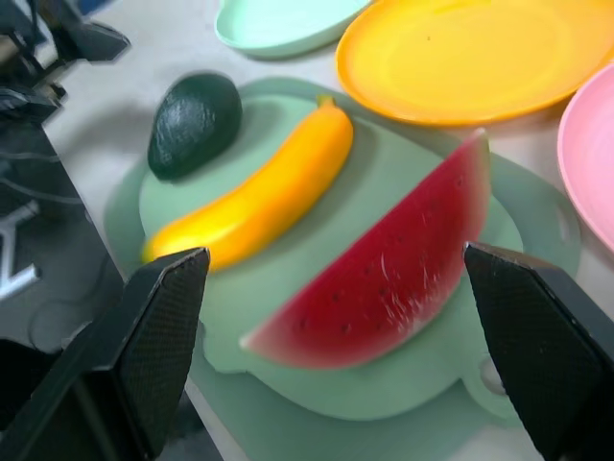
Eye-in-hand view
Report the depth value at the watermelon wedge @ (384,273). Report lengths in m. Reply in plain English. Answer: By my estimate, the watermelon wedge @ (384,273) is 0.153m from the camera.
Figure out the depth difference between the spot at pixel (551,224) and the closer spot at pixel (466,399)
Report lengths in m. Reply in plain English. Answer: The front-to-back separation from the spot at pixel (466,399) back to the spot at pixel (551,224) is 0.032m.
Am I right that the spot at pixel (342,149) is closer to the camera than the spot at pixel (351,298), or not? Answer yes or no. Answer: No
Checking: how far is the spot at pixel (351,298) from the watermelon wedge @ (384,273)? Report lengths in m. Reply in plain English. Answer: Straight-line distance, the spot at pixel (351,298) to the watermelon wedge @ (384,273): 0.017m.
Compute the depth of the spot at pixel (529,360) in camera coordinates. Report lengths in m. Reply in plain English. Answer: The estimated depth of the spot at pixel (529,360) from the camera is 0.073m.
